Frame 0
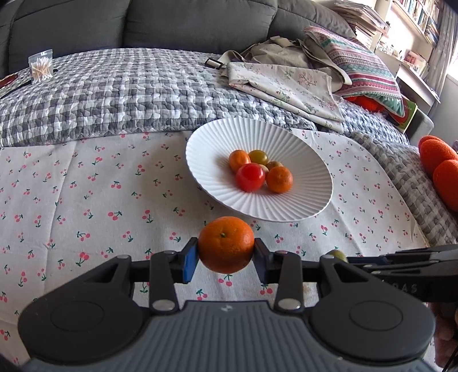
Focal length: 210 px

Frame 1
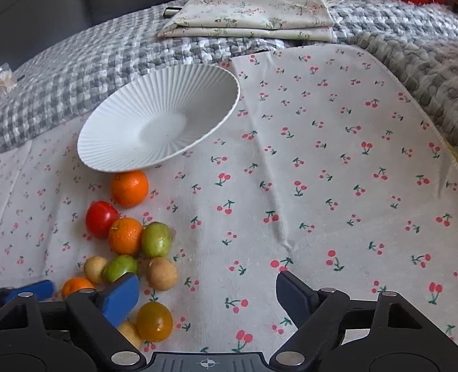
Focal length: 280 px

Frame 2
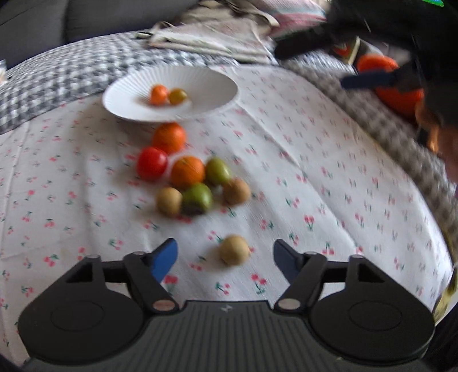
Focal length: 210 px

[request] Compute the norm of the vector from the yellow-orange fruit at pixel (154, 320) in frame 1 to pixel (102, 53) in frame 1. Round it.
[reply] I get 20 in.
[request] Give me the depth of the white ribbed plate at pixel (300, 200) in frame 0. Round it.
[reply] Approximately 11 in.
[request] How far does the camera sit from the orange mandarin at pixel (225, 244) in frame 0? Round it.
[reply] It's about 5 in away.
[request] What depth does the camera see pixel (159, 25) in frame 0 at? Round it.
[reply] Depth: 23 in.
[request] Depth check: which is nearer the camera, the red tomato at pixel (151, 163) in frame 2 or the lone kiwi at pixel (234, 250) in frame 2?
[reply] It looks like the lone kiwi is nearer.
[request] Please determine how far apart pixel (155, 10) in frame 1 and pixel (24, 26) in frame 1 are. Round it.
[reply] My estimate is 21 in.
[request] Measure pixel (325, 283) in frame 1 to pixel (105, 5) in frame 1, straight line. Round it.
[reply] That's roughly 39 in.
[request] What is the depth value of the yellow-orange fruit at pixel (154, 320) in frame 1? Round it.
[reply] I'd say 7 in.
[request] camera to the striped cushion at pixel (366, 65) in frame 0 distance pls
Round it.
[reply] Maybe 20 in.
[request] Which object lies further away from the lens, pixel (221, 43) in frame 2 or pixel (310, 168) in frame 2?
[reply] Pixel (221, 43) in frame 2 is farther.
